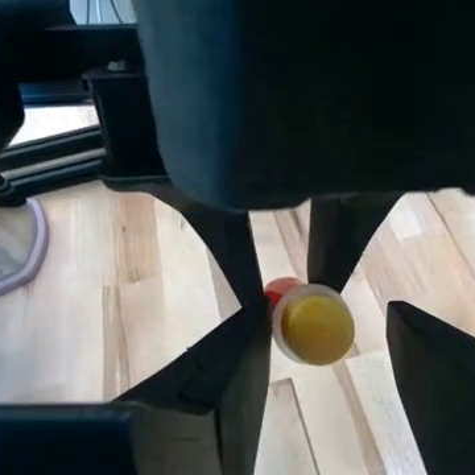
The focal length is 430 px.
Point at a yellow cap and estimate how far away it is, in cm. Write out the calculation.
Pixel: (318, 325)
Edges: (281, 329), (354, 329)
Size in the image = 354 - 281 = 73 px
True size ≈ 1.6 cm
Depth = focal length × true size / size in the image = 430 × 1.6 / 73 = 9.4 cm
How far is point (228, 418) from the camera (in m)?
0.07
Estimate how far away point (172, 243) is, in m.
0.41
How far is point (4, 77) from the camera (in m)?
0.08
